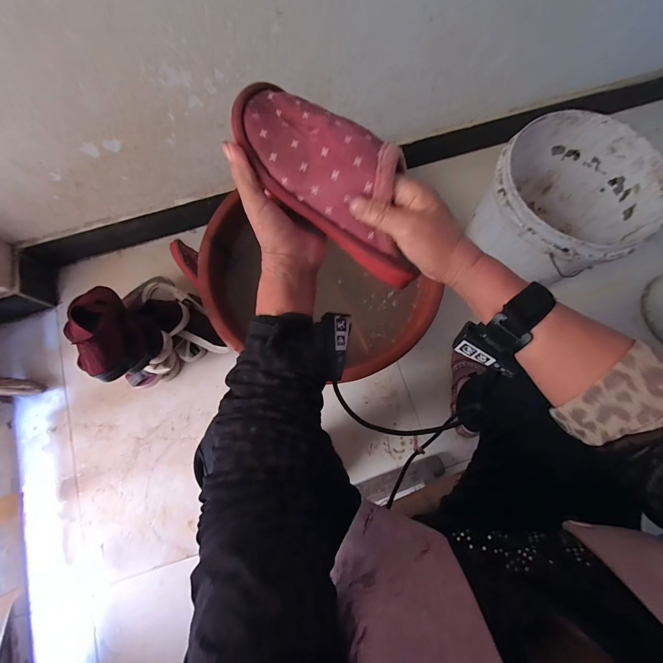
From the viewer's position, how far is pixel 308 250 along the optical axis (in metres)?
0.316

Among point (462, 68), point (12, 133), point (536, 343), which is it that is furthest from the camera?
point (462, 68)

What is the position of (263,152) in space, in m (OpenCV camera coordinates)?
(-0.062, -0.164, 0.292)

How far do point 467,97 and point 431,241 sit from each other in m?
0.698

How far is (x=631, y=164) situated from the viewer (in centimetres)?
59.5

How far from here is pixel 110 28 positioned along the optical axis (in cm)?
46.2

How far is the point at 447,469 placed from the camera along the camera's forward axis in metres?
0.715

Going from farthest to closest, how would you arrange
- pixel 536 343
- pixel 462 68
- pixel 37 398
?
1. pixel 37 398
2. pixel 462 68
3. pixel 536 343

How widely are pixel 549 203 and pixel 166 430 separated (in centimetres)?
104.5

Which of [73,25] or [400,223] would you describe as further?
[73,25]

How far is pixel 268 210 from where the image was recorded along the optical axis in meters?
0.299

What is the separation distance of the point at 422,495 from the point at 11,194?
975mm

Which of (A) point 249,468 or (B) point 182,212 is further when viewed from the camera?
(B) point 182,212

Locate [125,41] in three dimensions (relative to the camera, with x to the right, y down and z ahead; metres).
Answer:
(-0.310, -0.436, 0.479)

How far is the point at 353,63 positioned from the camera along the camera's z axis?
2.000ft

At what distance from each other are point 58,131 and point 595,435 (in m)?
0.888

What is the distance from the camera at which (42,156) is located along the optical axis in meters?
0.598

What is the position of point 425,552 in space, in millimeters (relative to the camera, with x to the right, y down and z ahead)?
(72, 169, 243)

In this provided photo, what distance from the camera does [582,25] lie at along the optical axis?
0.661 meters

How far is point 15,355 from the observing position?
2.621 ft

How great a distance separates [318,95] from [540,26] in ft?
1.542

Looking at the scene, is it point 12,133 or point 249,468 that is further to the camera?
point 12,133

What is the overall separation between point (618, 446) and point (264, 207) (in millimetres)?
363
